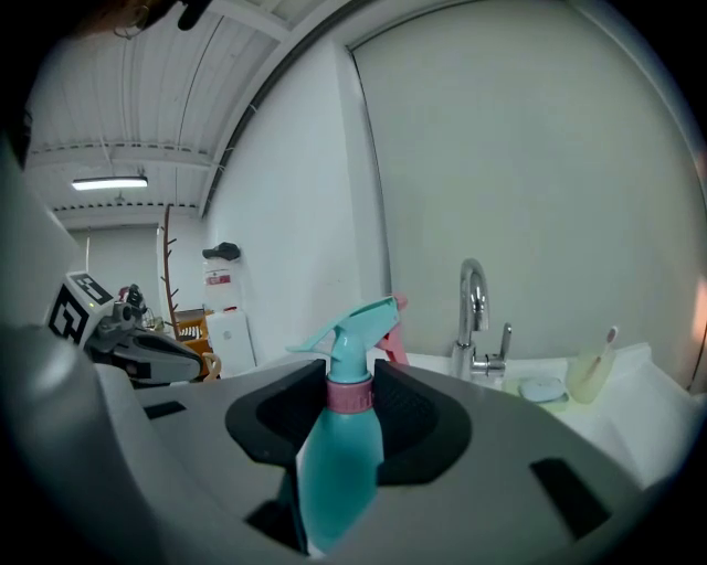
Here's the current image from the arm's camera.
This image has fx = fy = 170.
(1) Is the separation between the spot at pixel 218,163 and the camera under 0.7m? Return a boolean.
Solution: false
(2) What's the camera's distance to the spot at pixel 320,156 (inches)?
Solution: It's about 20in away.
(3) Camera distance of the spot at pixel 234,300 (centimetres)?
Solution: 107cm.
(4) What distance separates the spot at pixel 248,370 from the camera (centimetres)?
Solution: Estimated at 103cm.
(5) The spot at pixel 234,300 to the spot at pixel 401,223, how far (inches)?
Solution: The distance is about 48in.
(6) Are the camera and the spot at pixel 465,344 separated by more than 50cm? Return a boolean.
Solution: false
